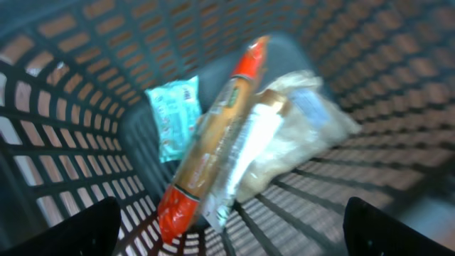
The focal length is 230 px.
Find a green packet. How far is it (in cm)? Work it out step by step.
Pixel: (173, 98)
Endpoints: (171, 82), (185, 149)
Size in pixels = √((185 - 171)² + (149 - 82)²) = 68 px
Real size ≈ 11.0 cm
Depth = focal length × real size / size in pixels = 230 × 11.0 / 68 = 37.2 cm
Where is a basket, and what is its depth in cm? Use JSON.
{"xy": [90, 50], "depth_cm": 23.3}
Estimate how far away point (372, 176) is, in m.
0.23
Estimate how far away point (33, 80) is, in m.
0.20
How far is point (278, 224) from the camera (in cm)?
24.9
